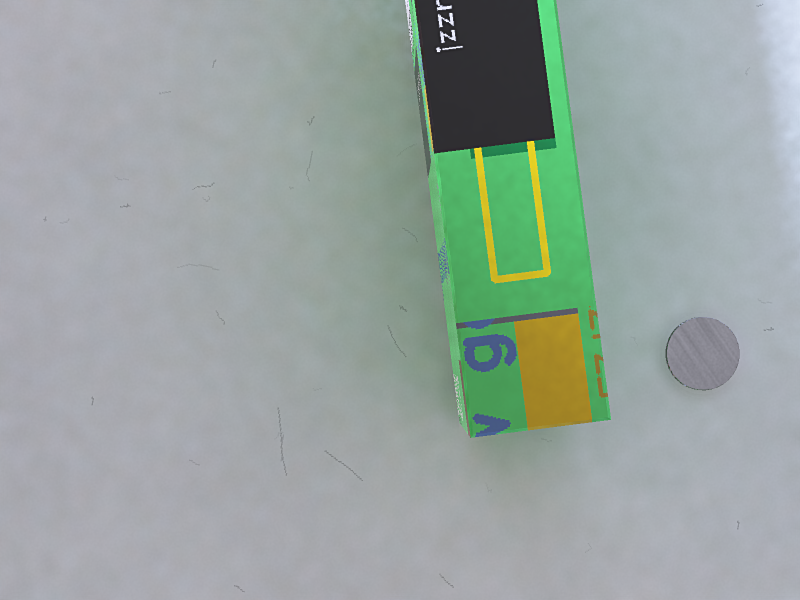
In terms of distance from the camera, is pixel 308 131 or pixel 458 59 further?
pixel 308 131

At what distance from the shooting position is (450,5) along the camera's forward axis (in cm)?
43.7

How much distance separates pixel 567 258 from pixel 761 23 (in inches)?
5.22

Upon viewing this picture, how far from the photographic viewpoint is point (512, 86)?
43.6cm

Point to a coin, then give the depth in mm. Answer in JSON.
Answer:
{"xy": [702, 353], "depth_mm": 516}

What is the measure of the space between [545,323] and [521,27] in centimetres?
7.7

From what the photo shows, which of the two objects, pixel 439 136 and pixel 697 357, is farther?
pixel 697 357

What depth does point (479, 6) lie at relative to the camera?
0.437 meters

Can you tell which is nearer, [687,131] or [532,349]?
[532,349]

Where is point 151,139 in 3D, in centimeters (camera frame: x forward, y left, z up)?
(51.9, 7.7, 5.0)

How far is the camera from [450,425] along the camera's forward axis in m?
0.517

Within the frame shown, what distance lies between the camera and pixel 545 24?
1.433 feet

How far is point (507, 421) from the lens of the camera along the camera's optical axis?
0.434 m

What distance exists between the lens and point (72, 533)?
516 millimetres

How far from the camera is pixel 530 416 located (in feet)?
1.424

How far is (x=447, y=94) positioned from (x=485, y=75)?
11mm

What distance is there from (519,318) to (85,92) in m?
0.169

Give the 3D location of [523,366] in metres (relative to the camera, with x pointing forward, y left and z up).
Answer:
(0.434, -0.032, -0.017)
